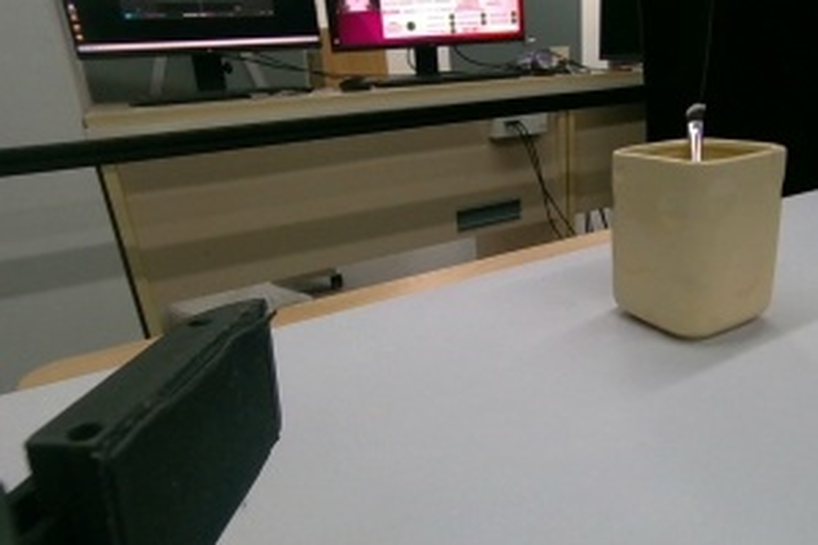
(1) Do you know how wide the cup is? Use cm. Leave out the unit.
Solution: 9.5
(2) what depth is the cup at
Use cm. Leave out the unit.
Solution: 32.6
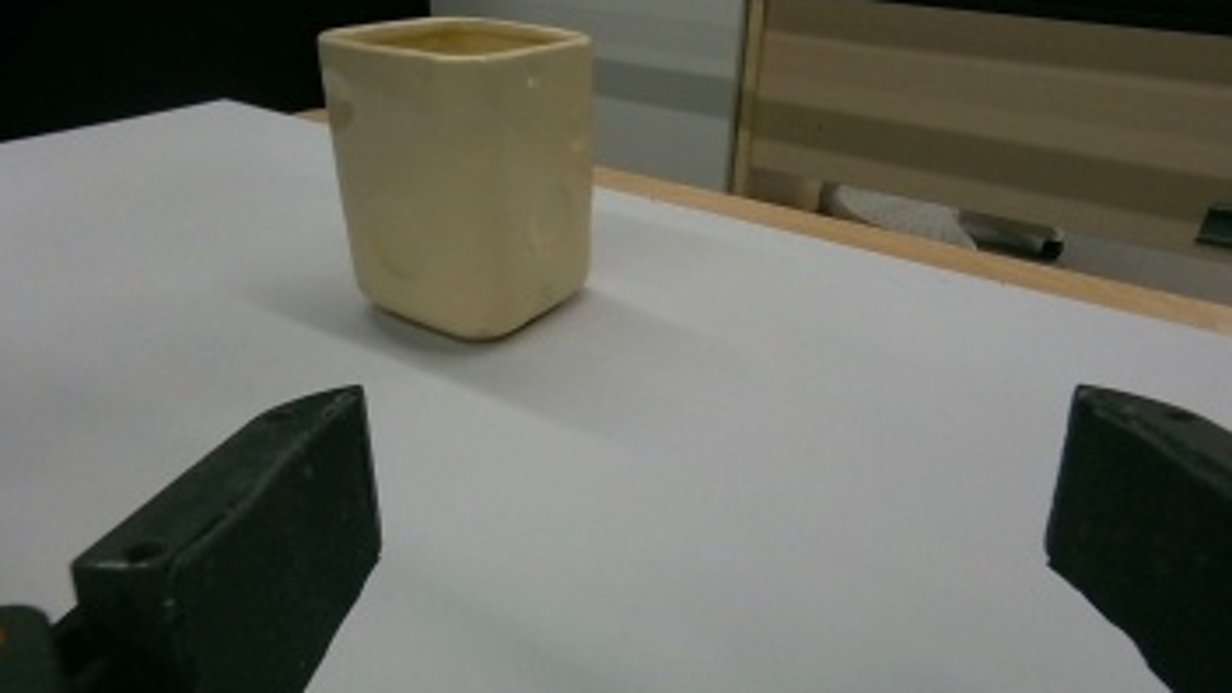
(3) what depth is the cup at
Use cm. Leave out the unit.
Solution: 24.8
